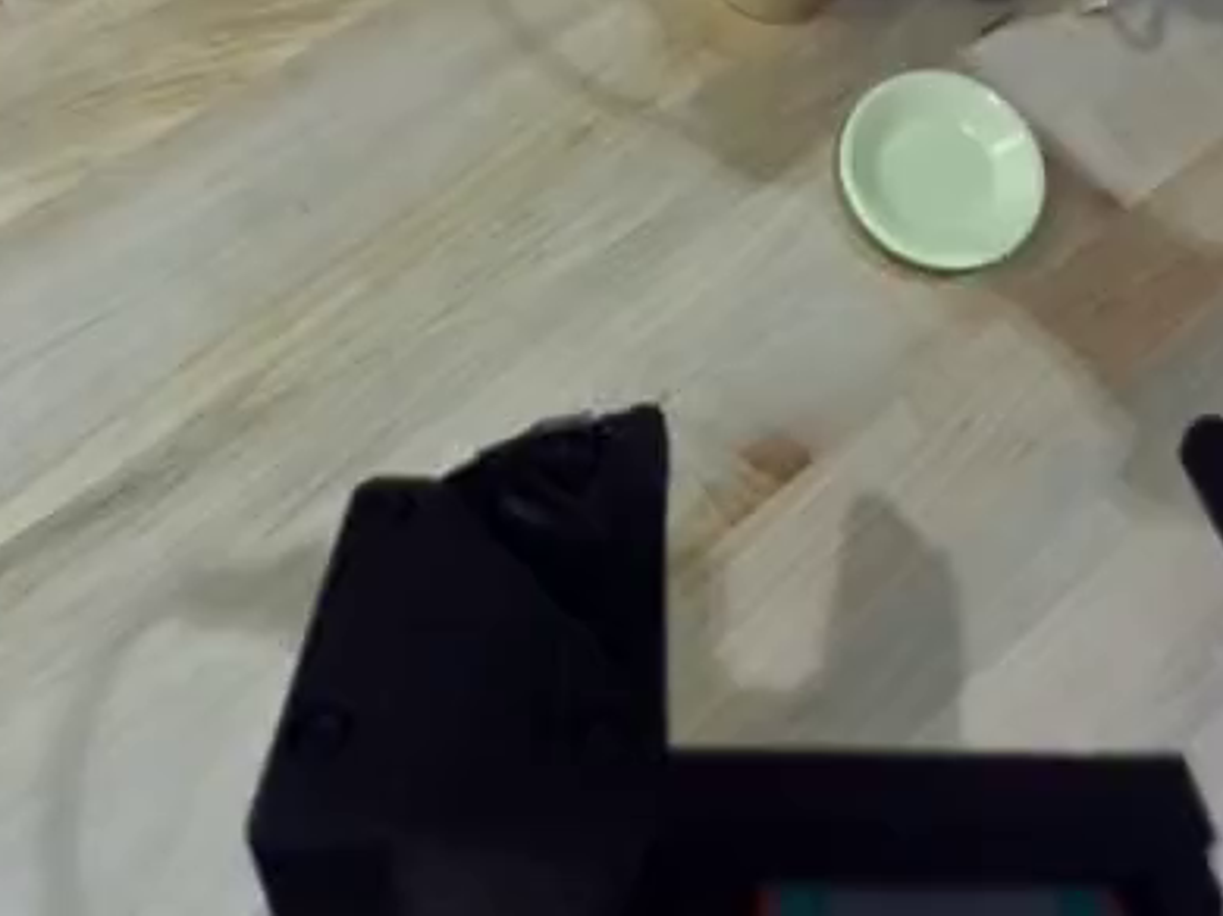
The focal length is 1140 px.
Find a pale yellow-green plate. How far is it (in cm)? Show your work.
Location: (942, 158)
Edge pixels: (864, 94), (1015, 245)
Size in pixels = sqrt((1015 - 864)^2 + (245 - 94)^2) = 214 px
Physical size: about 7.9 cm
Depth = focal length * physical size / size in pixels = 1140 * 7.9 / 214 = 42.1 cm
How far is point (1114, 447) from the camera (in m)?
0.420
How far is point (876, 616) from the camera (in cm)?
39.0
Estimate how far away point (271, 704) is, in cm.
35.3
